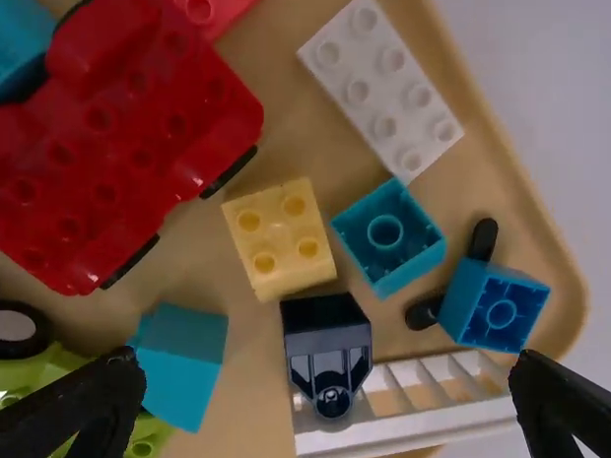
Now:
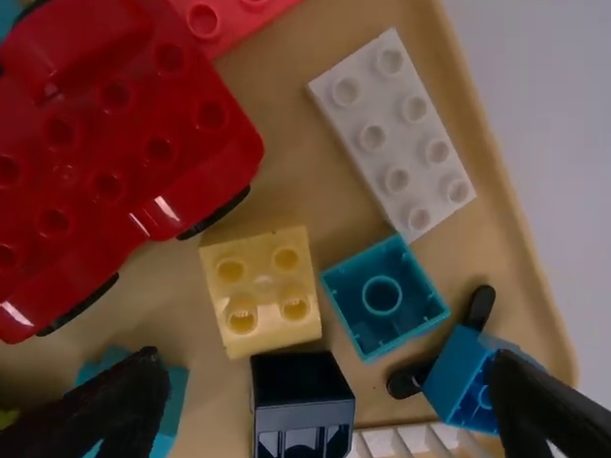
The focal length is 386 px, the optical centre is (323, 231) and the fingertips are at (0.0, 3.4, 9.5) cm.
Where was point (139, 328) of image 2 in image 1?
[182, 282]
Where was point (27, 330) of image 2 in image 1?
[93, 283]
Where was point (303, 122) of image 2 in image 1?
[296, 86]
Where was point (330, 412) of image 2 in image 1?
[350, 335]
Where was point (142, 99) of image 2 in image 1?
[158, 83]
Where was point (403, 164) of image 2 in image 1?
[390, 112]
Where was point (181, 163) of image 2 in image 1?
[196, 132]
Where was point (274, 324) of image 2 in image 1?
[292, 265]
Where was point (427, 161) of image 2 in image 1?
[412, 106]
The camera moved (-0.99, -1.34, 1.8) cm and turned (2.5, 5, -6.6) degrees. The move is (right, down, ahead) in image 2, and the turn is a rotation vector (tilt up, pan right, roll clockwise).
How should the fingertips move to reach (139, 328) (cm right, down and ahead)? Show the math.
In image 1: (182, 282)
Lens distortion: small
Corrected for the turn = (182, 282) rotated by (-2.5, -5, 6.6) degrees = (135, 282)
Parallax in y = 282 - 328 = -46 px
Pixels from centre = 282 - 231 = 51 px
Depth = (focal length * move down - pixels from centre * move ahead) / parallax = (386 * (-1.34) - 51 * 1.8) / (-46) = (-517.24 - 91.8) / (-46) = -609.04 / (-46) = 13.2 cm
Right of the camera = (x - centre x) * depth / focal length = (139 - 323) * 13.2 / 386 = -6.3 cm
Down from the camera = (y - centre y) * depth / focal length = (328 - 231) * 13.2 / 386 = 3.3 cm
From the fingertips = (right, down, depth) - fingertips = (-6.3, 3.3, 13.2) - (0.0, 3.4, 9.5) = (-6.3, -0.1, 3.7) cm
If I closed now, would that point be between the fingertips? no
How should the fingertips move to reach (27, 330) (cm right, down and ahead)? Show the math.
In image 1: (93, 283)
Lens distortion: small
Corrected for the turn = (93, 283) rotated by (-2.5, -5, 6.6) degrees = (37, 273)
Parallax in y = 273 - 330 = -57 px
Pixels from centre = 273 - 231 = 42 px
Depth = (focal length * move down - pixels from centre * move ahead) / parallax = (386 * (-1.34) - 42 * 1.8) / (-57) = (-517.24 - 75.6) / (-57) = -592.84 / (-57) = 10.4 cm
Right of the camera = (x - centre x) * depth / focal length = (27 - 323) * 10.4 / 386 = -8.0 cm
Down from the camera = (y - centre y) * depth / focal length = (330 - 231) * 10.4 / 386 = 2.7 cm
From the fingertips = (right, down, depth) - fingertips = (-8.0, 2.7, 10.4) - (0.0, 3.4, 9.5) = (-8.0, -0.7, 0.9) cm
If I closed now, would that point be between the fingertips? no
